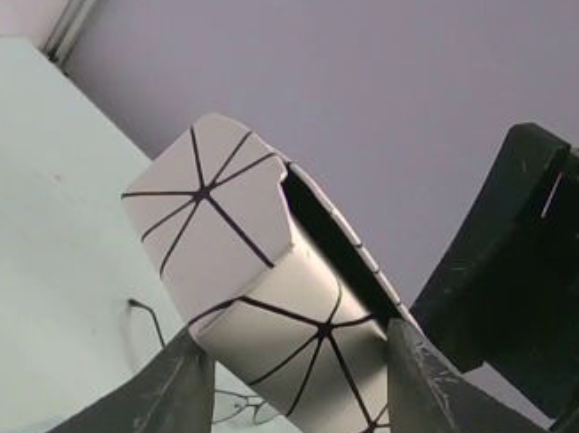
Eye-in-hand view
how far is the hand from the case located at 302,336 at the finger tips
0.4 in
